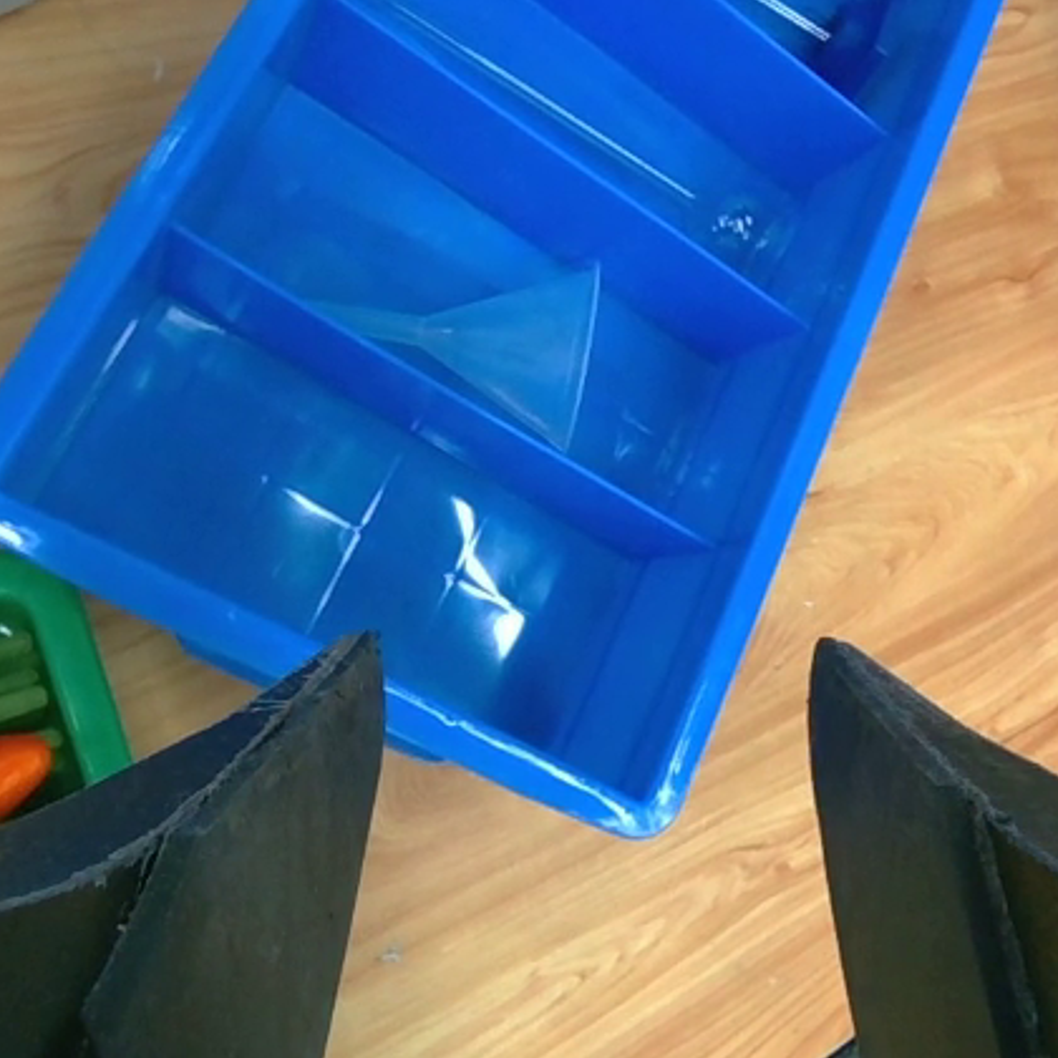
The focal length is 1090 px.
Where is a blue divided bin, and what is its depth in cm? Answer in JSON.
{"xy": [706, 164], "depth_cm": 41.3}
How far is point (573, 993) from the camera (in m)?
0.37
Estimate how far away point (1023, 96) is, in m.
0.50
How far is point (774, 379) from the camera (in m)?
0.36
